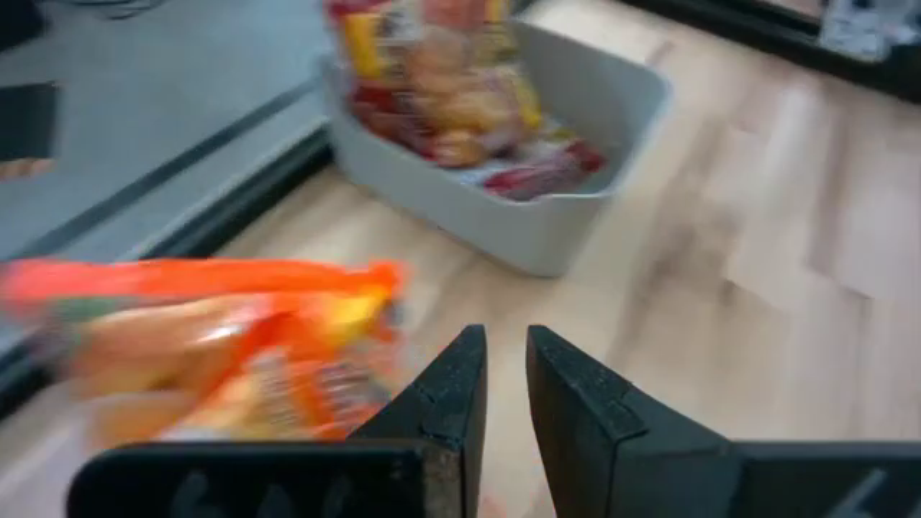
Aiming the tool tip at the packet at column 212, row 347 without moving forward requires 3 inches left and 0 inches down.
